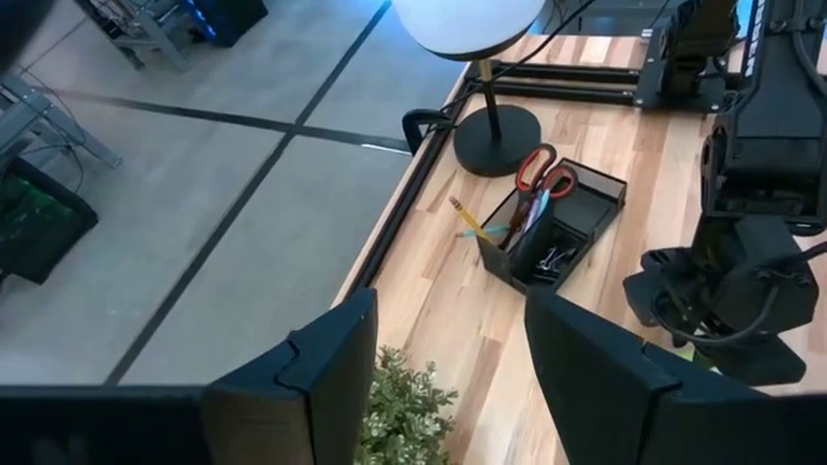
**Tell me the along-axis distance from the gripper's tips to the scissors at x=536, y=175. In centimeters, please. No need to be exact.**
42

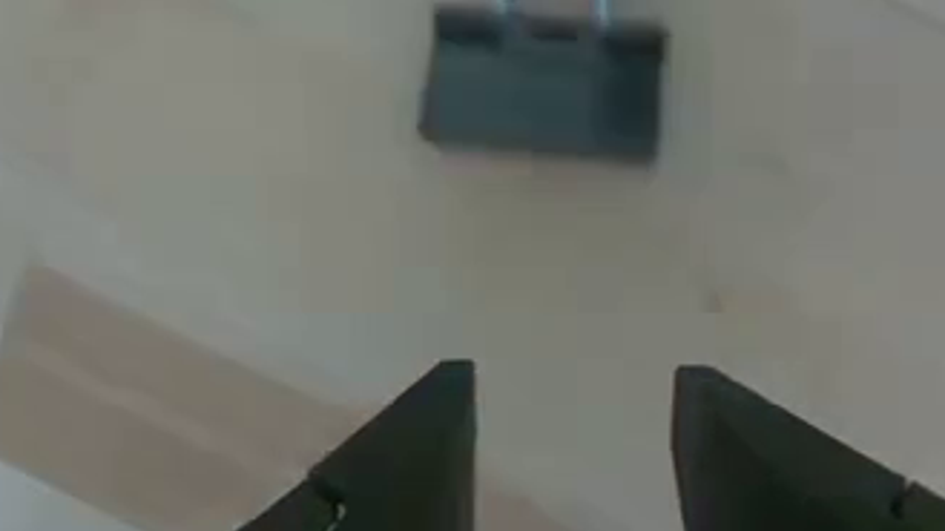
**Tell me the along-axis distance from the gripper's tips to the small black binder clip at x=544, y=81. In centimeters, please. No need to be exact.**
4

